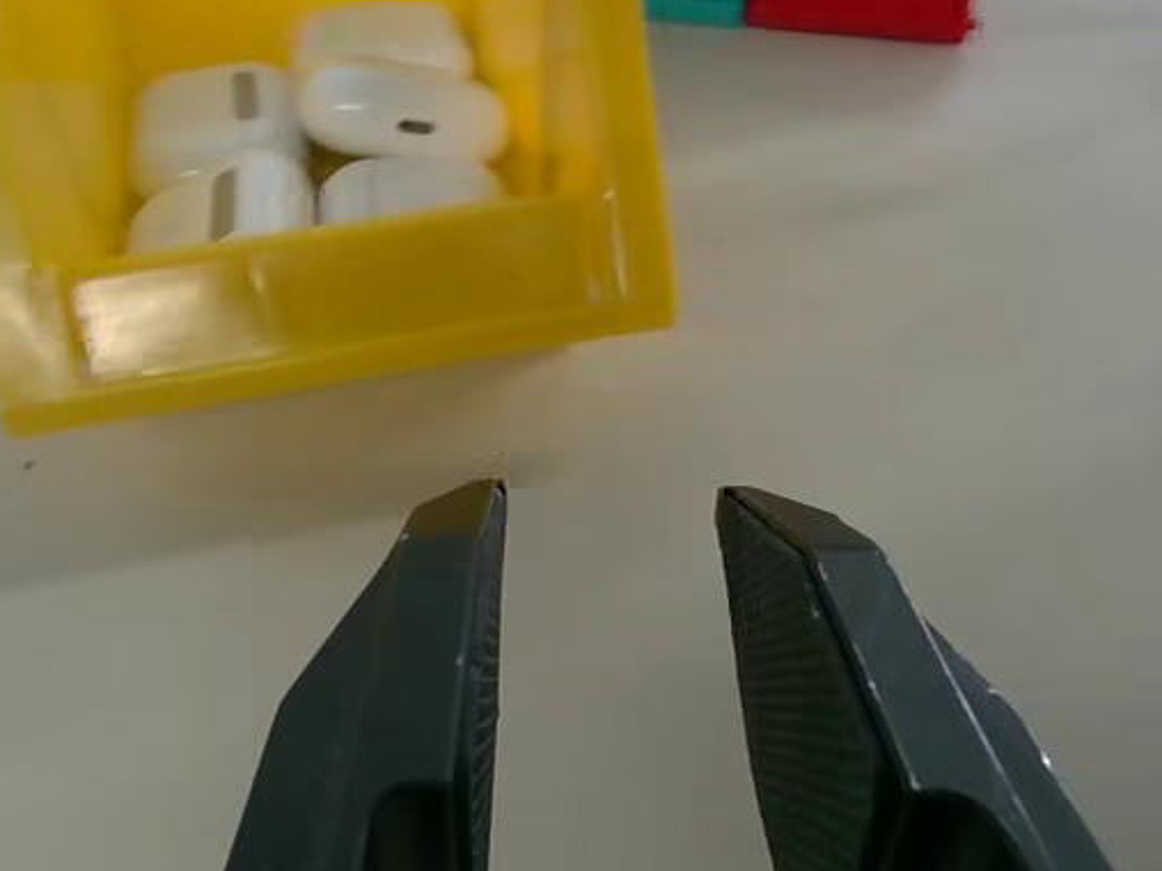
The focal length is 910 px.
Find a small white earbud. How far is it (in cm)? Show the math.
Position in the image: (195, 118)
Opposite edges: (134, 141), (295, 103)
Apparent size = √((295 − 134)² + (141 − 103)²) = 165 px
Actual size ≈ 3.7 cm
Distance = focal length × actual size / apparent size = 910 × 3.7 / 165 = 20.4 cm
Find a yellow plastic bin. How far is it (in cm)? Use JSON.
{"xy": [457, 301], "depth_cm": 15.5}
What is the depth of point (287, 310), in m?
0.15
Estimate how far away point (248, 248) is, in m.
0.15
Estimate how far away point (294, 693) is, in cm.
6.6
